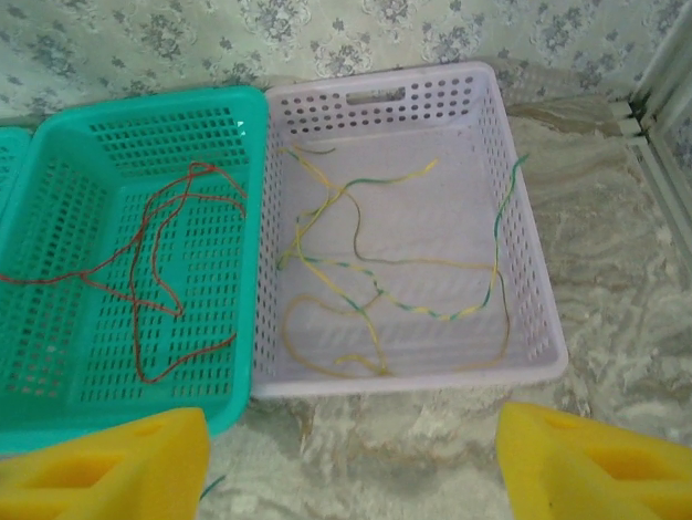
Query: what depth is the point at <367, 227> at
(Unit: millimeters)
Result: Its depth is about 482 mm.
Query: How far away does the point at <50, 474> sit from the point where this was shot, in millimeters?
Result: 68 mm from the camera.
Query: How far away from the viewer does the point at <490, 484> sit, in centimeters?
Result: Looks like 36.1 cm.
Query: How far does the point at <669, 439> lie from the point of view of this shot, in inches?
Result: Depth: 14.1 in.
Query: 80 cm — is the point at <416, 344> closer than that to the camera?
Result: yes
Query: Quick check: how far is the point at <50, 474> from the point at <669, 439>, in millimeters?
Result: I get 448 mm.
